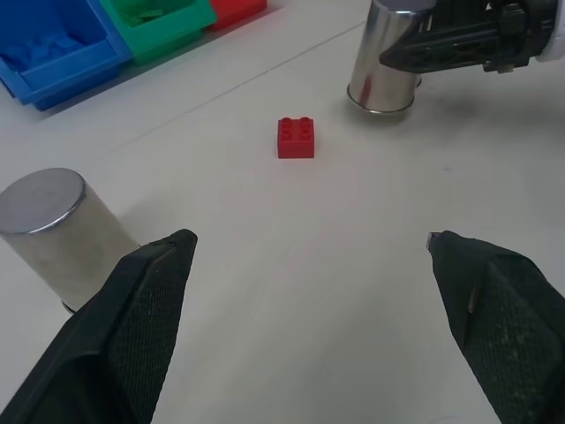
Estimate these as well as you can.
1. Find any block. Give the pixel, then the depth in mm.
296,138, 291mm
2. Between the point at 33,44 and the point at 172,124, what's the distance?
About 277mm apart.
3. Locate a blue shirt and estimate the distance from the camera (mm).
I don't see the blue shirt anywhere in the frame.
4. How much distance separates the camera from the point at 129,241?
The point at 129,241 sits about 221mm away.
